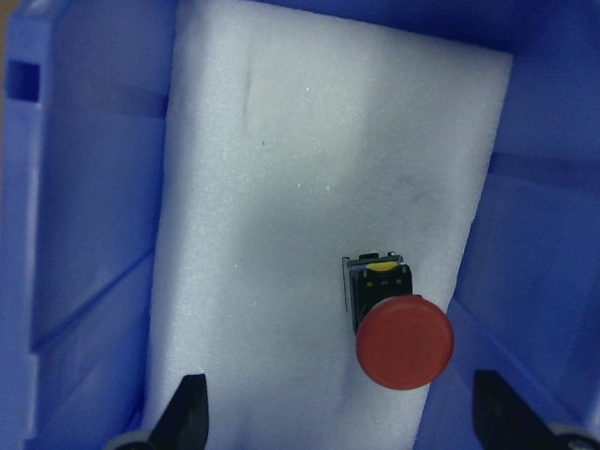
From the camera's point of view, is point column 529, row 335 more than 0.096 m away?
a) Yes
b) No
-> a
